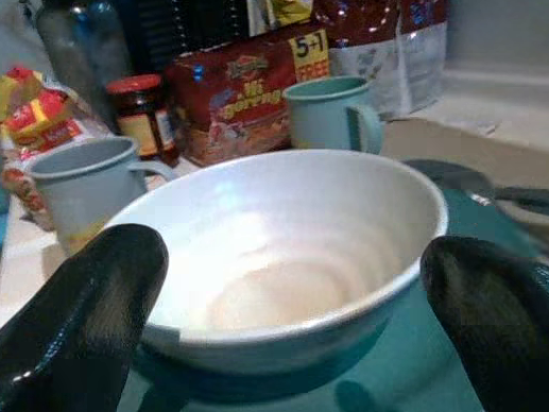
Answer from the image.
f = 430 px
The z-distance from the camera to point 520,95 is 0.482 m.
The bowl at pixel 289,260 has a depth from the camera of 0.247 m.
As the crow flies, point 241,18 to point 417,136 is 0.320 m.
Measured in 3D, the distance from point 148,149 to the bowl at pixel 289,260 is 0.282 m.
